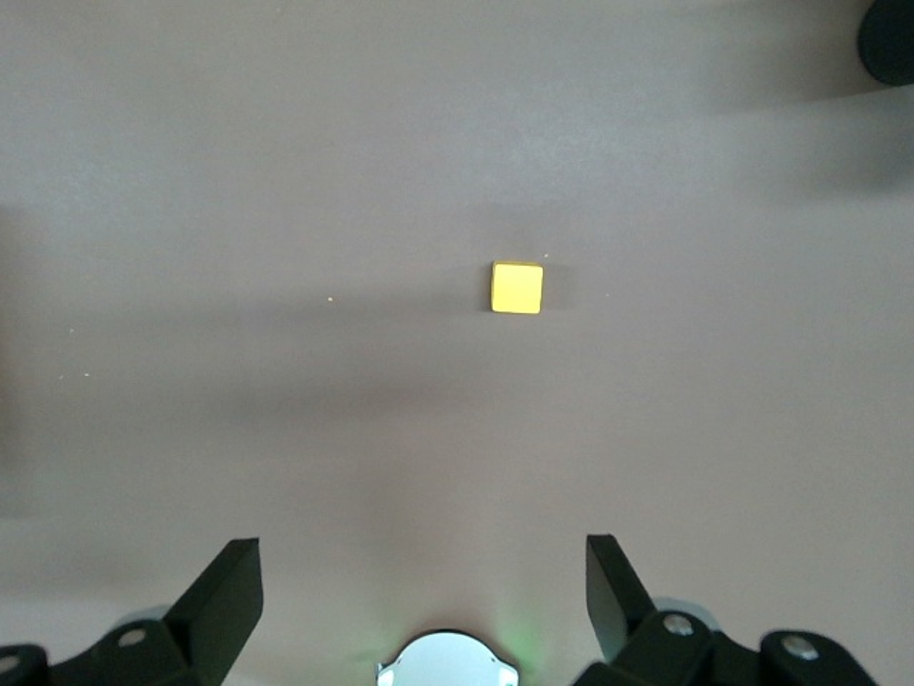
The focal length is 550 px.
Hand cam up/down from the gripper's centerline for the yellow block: up
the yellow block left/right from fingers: 7.3cm right
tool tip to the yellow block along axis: 42.4cm
